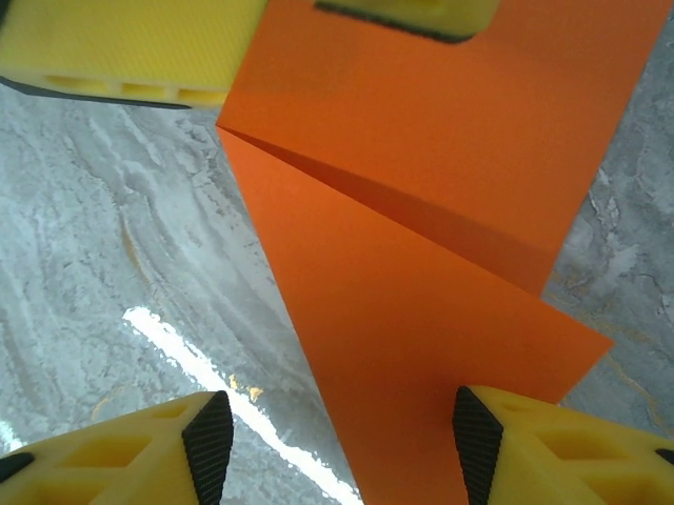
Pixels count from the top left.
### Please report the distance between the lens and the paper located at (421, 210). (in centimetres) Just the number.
11.4

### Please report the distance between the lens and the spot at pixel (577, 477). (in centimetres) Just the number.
5.6

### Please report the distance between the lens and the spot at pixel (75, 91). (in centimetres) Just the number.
7.9

